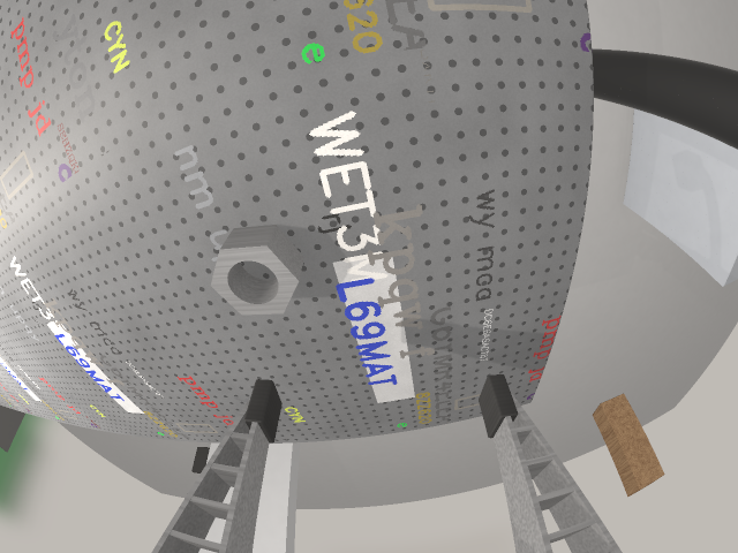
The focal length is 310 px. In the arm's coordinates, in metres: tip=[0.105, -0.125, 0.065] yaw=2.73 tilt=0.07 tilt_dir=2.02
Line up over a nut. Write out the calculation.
Nut: at (251, 287)
Going straight down, the gripper lands at: (372, 304)
Gap right in the picture ≈ -0.052 m
Gap up in the picture ≈ 0.019 m
Picture right, in the arm's axes = (cos(yaw), sin(yaw)) = (cos(2.73), sin(2.73)) = (-0.916, 0.400)
Picture up, in the arm's axes = (-sin(yaw), cos(yaw)) = (-0.400, -0.916)
Move = gap right * picture right + gap up * picture up = -0.052 * (-0.916, 0.400) + 0.019 * (-0.400, -0.916) = (0.040, -0.038) m
Goal = tip + move = (0.105, -0.125) + (0.040, -0.038) = (0.145, -0.163) m
Distance to move = sqrt(0.040^2 + (-0.038)^2) = 0.055 m
Lined up before moving (within 0.02 m)? 0.055 >= 0.02, so no
